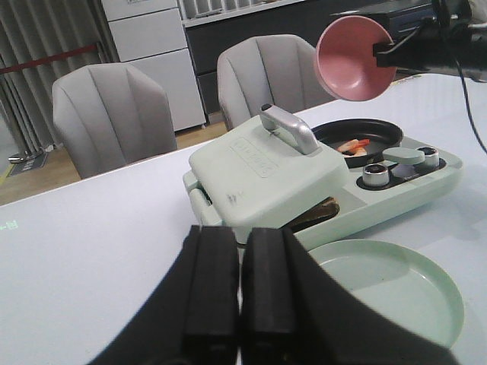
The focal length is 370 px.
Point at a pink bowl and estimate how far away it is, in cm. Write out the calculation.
Pixel: (348, 74)
Endpoints: (347, 16), (360, 100)
Size in the image = sqrt((360 - 347)**2 + (100 - 16)**2) = 85 px
True size ~ 12.8 cm
Depth = focal length * true size / size in the image = 370 * 12.8 / 85 = 55.7 cm
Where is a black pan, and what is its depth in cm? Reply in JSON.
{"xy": [384, 134], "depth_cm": 64.0}
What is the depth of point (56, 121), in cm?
149.9
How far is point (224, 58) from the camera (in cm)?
142.5
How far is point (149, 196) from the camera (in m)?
0.75
